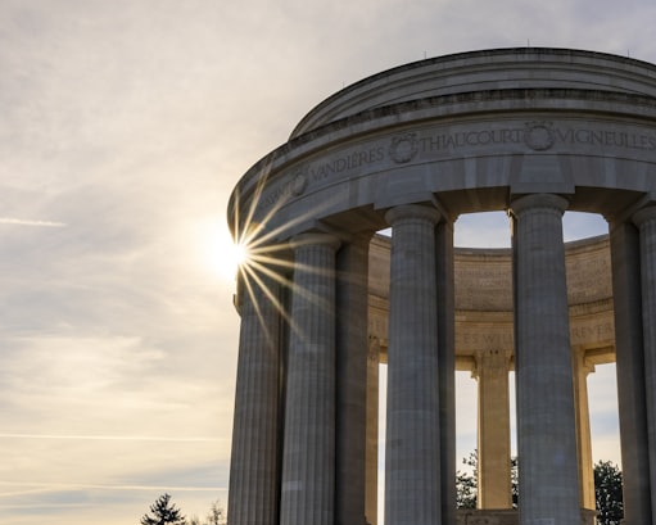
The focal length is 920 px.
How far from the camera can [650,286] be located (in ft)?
123

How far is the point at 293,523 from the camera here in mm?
37685

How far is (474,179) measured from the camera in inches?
1501

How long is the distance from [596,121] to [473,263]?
71.7 ft

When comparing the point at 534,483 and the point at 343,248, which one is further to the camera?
the point at 343,248

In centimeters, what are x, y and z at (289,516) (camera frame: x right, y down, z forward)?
(-162, 1068, 3787)

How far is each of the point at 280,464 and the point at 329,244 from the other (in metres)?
10.4

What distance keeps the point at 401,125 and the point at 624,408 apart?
15.5 metres

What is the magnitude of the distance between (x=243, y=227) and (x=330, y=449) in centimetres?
1463

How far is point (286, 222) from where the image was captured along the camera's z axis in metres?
43.1

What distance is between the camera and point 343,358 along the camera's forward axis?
139 ft

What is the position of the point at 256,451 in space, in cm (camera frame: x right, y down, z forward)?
(-326, 858, 4125)

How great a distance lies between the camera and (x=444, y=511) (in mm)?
37179

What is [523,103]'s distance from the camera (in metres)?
38.4

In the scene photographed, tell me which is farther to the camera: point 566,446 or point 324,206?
point 324,206

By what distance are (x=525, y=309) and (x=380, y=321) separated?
20.6m

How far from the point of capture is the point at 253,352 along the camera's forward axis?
4344cm

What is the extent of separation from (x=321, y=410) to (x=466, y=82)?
53.7 ft

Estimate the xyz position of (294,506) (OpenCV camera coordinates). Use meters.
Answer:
(-1.40, 10.23, 37.84)

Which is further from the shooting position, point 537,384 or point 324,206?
point 324,206

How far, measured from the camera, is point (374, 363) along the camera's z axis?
56.3 m
